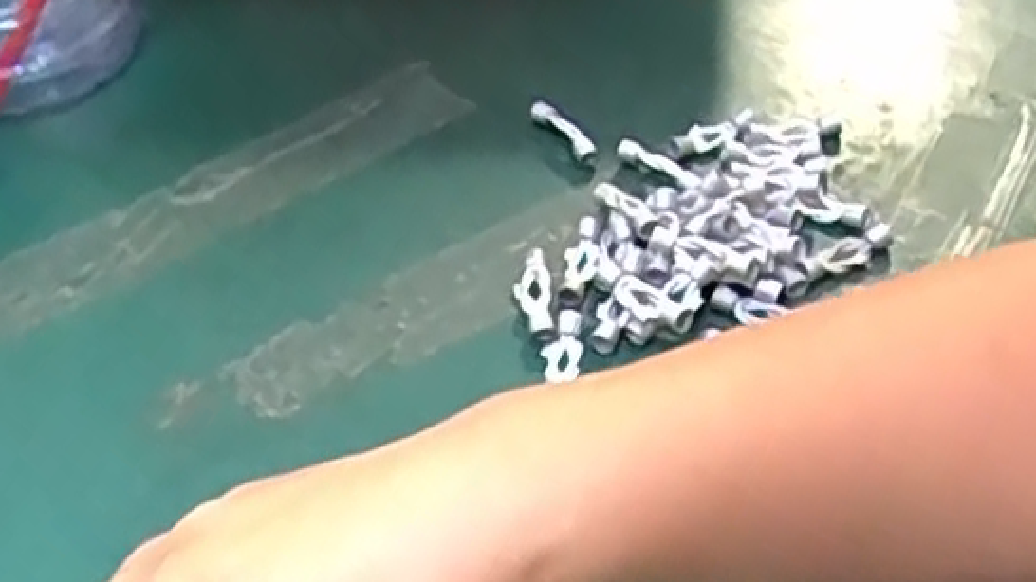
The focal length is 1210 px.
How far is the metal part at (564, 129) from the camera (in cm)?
48.8
